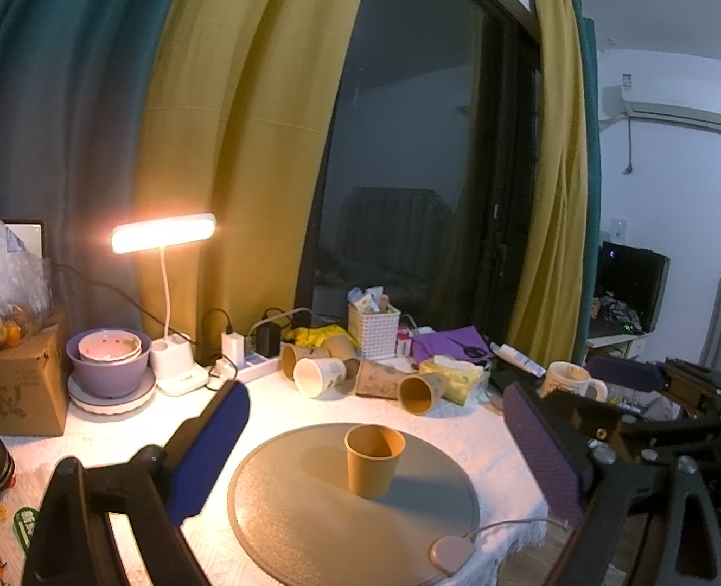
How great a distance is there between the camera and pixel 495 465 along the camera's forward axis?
1.416 feet

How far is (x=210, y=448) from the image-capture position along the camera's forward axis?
0.09 meters

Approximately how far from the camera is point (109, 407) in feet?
1.26

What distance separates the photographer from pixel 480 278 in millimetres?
1312

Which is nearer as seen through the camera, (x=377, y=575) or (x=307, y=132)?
(x=377, y=575)

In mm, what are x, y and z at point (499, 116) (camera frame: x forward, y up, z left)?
(1158, 740, -574)

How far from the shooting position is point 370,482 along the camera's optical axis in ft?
1.14

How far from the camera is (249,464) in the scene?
0.39 metres

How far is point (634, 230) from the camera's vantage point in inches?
62.61

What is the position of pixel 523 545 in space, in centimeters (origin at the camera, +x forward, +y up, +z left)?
(28.4, -31.3, -19.7)

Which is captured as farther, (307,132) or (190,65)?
(307,132)

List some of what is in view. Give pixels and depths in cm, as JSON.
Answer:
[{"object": "round grey mat", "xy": [294, 530], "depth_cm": 29.7}, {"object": "plain brown paper cup", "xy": [372, 459], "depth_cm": 33.3}]

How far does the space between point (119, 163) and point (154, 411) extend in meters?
0.41

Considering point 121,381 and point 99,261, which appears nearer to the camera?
point 121,381

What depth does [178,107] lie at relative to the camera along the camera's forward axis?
0.43 metres

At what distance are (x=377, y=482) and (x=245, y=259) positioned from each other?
478mm

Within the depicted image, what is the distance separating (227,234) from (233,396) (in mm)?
552

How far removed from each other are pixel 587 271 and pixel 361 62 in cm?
114.2
